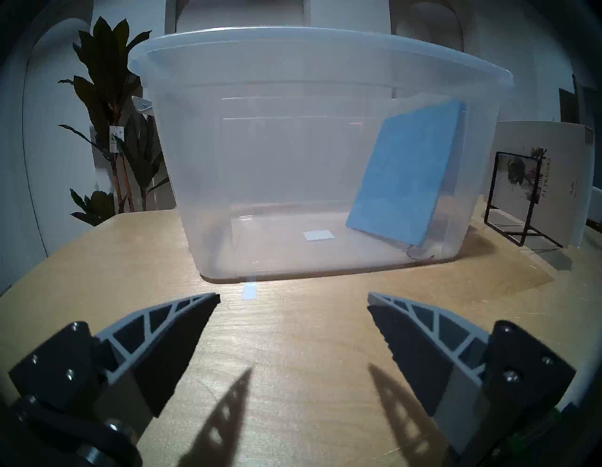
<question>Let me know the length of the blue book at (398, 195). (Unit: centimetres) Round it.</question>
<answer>14 cm</answer>
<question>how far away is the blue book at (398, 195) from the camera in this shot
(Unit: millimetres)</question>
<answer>232 mm</answer>
